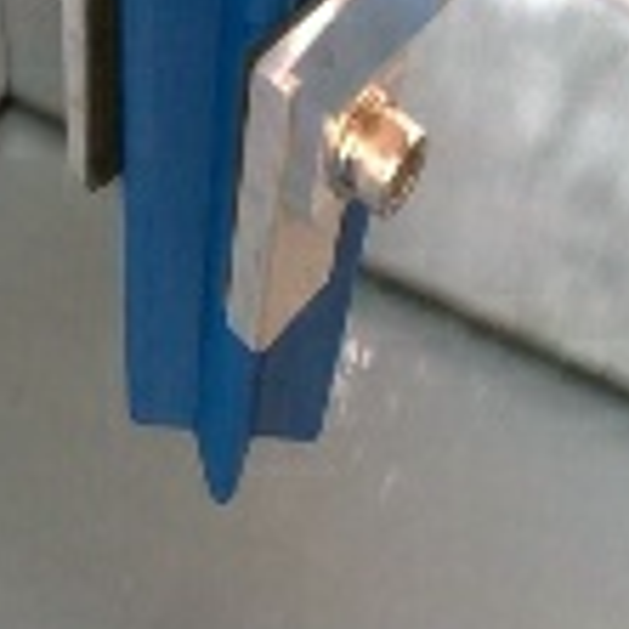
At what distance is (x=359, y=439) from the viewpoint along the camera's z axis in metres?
0.314

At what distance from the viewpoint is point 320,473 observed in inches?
11.98

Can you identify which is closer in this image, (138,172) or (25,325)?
(138,172)

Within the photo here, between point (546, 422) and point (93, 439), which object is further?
point (546, 422)

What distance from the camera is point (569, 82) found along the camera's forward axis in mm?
335

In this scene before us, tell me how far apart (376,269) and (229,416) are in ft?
0.606

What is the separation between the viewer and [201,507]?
29.0cm

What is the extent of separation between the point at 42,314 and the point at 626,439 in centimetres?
21.0

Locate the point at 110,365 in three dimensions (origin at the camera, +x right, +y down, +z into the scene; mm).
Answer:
(-74, 14, 318)

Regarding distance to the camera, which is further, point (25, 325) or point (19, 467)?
point (25, 325)

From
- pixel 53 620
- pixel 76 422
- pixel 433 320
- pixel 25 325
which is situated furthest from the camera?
pixel 433 320

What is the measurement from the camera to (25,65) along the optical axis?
1.262ft

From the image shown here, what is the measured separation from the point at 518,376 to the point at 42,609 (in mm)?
180

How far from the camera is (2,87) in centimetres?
38.8

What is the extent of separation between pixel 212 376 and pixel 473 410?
17.1 cm

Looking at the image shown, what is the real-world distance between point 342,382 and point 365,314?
2.8cm

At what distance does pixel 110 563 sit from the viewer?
0.274 meters

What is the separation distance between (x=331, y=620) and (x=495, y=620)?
0.050 m

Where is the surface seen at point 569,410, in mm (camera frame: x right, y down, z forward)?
(87, 26, 332)

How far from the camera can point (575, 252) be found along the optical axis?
33.4 centimetres

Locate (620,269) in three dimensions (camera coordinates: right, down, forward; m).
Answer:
(0.102, -0.011, 0.331)

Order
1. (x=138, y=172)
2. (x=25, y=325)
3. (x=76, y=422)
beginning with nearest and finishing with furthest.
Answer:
(x=138, y=172), (x=76, y=422), (x=25, y=325)

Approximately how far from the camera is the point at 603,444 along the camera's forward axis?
32.5 centimetres
